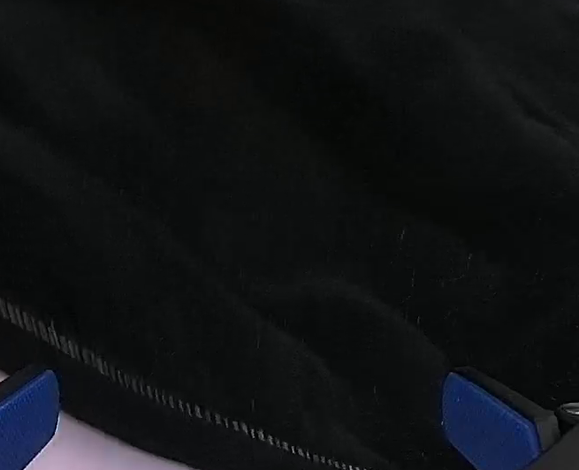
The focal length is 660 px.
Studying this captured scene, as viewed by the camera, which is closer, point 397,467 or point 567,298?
point 397,467

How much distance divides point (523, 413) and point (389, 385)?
15.3 cm

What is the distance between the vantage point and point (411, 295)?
29.5 cm

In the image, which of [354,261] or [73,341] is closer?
[73,341]

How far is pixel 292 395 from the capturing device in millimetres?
228

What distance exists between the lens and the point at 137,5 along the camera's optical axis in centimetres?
26.5

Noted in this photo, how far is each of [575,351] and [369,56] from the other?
18.2 centimetres

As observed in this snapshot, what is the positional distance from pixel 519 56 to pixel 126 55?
0.28m

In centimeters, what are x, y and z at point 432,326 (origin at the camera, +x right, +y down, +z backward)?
(6.5, 4.1, -29.3)

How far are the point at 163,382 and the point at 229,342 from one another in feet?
0.09

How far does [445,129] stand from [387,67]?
0.04m

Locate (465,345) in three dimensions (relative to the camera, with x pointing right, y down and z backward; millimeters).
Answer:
(82, 52, -297)

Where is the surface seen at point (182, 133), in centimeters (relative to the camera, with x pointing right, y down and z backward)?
(-4.3, -4.1, -26.4)

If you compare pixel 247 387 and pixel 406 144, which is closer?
pixel 247 387

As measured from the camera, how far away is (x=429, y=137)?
312mm

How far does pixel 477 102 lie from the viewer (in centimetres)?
32.2

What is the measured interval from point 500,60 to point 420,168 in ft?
0.49

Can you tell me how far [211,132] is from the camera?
0.890ft

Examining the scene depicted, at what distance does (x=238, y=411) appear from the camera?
218 millimetres

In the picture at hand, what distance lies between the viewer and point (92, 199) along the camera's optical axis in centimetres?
22.2

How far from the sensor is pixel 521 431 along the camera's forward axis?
10.3 cm
